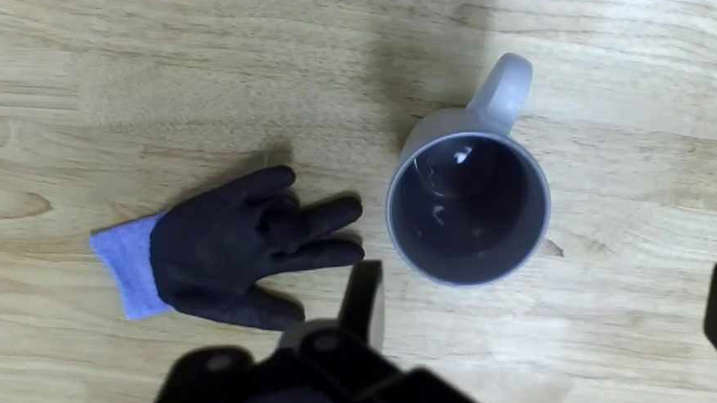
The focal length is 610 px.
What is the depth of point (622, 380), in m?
0.49
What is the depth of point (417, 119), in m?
0.42
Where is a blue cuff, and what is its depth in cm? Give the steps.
Pixel: (134, 266)
Edges: (124, 224), (149, 315)
Size in pixels = sqrt((149 - 124)^2 + (315 - 224)^2) = 94 px
True size: about 7.2 cm
Depth = focal length * true size / size in pixels = 610 * 7.2 / 94 = 46.7 cm
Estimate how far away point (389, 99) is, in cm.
41.5
